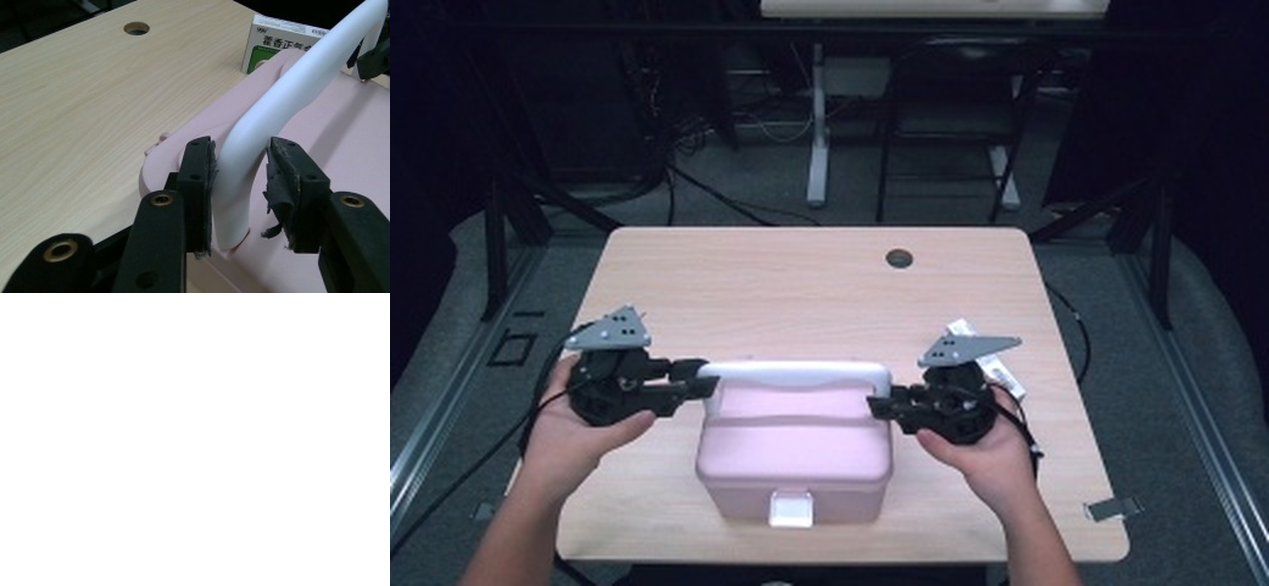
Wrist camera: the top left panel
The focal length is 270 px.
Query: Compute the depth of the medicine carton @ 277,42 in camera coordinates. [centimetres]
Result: Roughly 40 centimetres.
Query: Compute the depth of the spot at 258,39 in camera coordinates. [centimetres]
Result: Roughly 41 centimetres.
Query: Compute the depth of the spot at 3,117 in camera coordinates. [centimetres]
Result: Roughly 38 centimetres.
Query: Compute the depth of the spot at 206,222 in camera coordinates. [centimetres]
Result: Roughly 8 centimetres.
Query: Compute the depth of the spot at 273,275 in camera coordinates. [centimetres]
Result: Roughly 14 centimetres.
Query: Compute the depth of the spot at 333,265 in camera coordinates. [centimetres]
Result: Roughly 6 centimetres.
